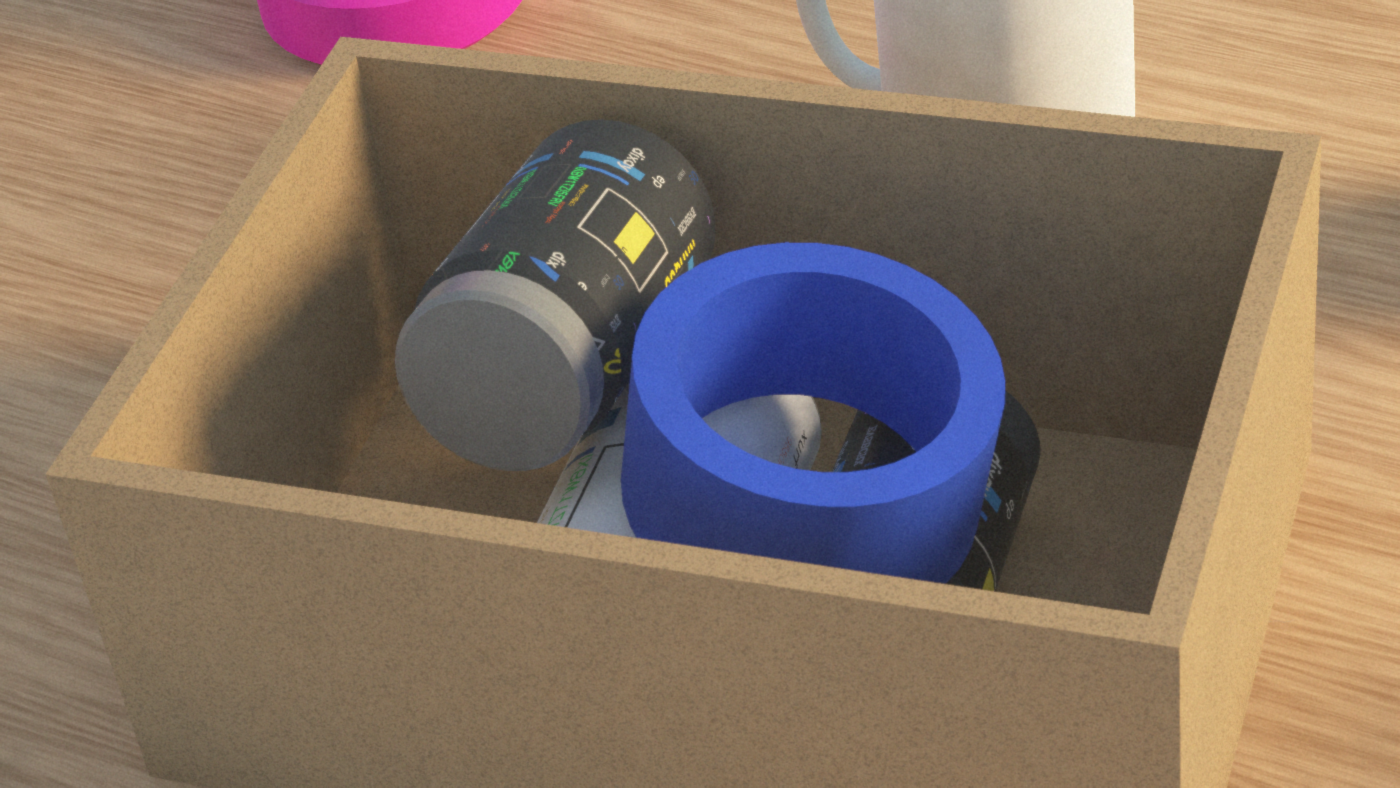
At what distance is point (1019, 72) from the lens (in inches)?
37.96

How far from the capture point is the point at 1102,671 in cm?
72.3

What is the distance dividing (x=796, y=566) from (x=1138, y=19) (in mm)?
425

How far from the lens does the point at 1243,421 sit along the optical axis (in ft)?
2.514

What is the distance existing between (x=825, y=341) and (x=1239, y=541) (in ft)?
0.441

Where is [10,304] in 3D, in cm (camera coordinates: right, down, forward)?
(-23.8, -3.1, 105.1)

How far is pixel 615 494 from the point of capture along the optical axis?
0.844 m

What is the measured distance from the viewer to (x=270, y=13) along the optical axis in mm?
1136

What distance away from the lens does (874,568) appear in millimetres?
795

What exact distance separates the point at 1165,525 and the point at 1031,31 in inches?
6.47

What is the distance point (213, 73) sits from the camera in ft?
3.748

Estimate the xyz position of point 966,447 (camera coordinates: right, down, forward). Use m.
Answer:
(0.070, 0.014, 0.794)

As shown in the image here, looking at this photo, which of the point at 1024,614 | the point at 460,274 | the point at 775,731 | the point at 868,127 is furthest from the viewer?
the point at 868,127

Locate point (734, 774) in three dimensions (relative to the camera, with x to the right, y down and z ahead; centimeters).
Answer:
(0.9, 9.9, 79.3)

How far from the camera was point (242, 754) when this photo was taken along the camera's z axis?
0.856 m

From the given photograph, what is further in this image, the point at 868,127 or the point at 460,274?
the point at 868,127

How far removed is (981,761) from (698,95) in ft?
0.778

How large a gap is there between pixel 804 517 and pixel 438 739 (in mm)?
124

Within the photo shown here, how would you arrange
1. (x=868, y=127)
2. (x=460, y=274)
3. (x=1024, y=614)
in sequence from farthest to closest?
(x=868, y=127) → (x=460, y=274) → (x=1024, y=614)

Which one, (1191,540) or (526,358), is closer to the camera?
(1191,540)

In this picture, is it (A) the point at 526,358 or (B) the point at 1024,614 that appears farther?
(A) the point at 526,358

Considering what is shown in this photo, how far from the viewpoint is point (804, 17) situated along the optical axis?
3.413ft
